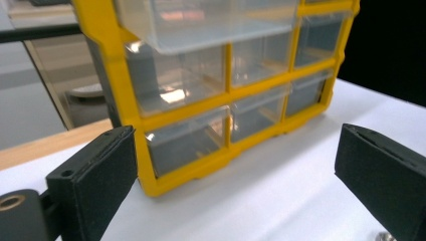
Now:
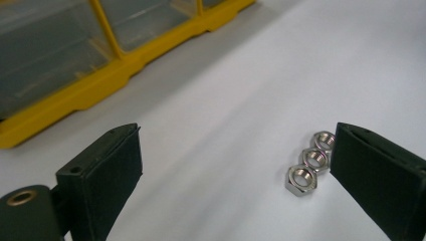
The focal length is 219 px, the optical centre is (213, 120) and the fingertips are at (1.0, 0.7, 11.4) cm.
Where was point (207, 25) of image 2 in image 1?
[285, 130]
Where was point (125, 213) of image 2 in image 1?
out of view
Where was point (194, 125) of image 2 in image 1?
[278, 205]
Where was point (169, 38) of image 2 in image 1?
[259, 137]
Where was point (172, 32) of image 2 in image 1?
[261, 133]
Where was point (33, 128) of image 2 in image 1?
[171, 186]
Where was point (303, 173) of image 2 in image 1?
out of view
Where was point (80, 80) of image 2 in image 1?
[200, 159]
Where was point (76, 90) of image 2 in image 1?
[198, 165]
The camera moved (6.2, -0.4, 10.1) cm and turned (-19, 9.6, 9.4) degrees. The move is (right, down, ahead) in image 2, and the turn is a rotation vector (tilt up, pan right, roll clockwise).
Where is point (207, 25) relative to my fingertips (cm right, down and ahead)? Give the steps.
Same point in image 1: (285, 130)
Lens distortion: small
Without the rotation = (285, 130) rotated by (19, -9.6, -9.4) degrees = (243, 48)
Disparity in x = 243 - 207 = 36 px
Pixels from centre = 243 - 213 = 30 px
Depth = (focal length * move right - pixels from centre * move ahead) / disparity = (219 * 6.2 - 30 * 10.1) / 36 = (1357.8 - 303) / 36 = 1054.8 / 36 = 29.3 cm
Right of the camera = (x - centre x) * depth / focal length = (207 - 213) * 29.3 / 219 = -0.8 cm
Down from the camera = (y - centre y) * depth / focal length = (25 - 120) * 29.3 / 219 = -12.7 cm
From the fingertips = (right, down, depth) - fingertips = (-0.8, -12.7, 29.3) - (1.0, 0.7, 11.4) = (-1.8, -13.4, 17.9) cm
Between the fingers? no
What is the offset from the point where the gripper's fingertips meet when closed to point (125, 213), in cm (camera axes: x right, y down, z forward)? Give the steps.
Same point in image 1: out of view, so can't triangulate
Estimated depth: about 16.2 cm
Right of the camera = (x - centre x) * depth / focal length = (125 - 213) * 16.2 / 219 = -6.5 cm
Down from the camera = (y - centre y) * depth / focal length = (213 - 120) * 16.2 / 219 = 6.9 cm
From the fingertips = (right, down, depth) - fingertips = (-6.5, 6.9, 16.2) - (1.0, 0.7, 11.4) = (-7.5, 6.2, 4.8) cm
Between the fingers? no
